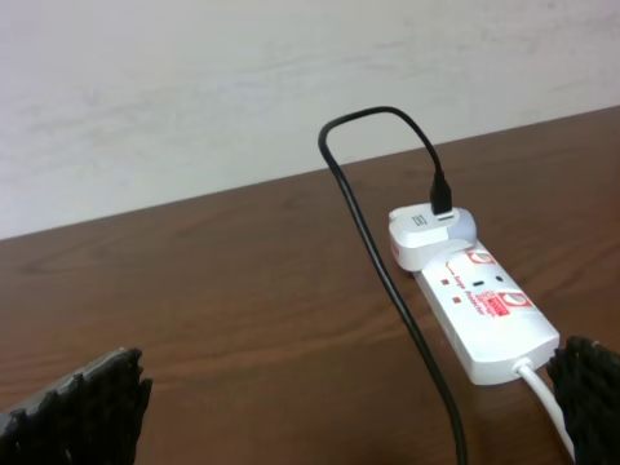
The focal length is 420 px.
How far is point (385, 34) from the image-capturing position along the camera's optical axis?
543 mm

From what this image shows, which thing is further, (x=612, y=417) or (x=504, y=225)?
(x=504, y=225)

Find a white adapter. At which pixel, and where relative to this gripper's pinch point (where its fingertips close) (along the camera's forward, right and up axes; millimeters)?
[425,233], offset (235, 86, 34)

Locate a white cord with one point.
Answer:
(548,401)

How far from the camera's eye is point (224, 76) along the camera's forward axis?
0.552 metres

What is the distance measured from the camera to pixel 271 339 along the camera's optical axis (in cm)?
34.3

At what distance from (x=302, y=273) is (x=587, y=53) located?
535mm

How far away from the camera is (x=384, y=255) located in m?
0.408

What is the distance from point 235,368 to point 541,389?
0.212 m

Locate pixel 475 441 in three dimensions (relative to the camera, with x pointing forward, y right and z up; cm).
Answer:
(23.4, 9.5, -12.0)

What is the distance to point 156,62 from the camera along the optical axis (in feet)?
1.761

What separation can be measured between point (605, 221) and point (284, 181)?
1.299 feet

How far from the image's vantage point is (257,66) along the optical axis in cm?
54.9

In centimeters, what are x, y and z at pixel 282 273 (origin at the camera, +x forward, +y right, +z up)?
(41.8, -2.7, -4.0)

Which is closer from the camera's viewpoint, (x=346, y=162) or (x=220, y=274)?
(x=220, y=274)

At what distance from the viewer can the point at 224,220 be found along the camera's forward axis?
542 mm

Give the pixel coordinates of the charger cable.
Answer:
(372, 246)

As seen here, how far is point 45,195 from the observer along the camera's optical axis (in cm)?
60.7

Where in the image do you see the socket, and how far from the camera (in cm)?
[483,304], 29.1 cm

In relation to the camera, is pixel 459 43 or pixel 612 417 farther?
pixel 459 43

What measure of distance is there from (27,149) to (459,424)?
0.609 metres
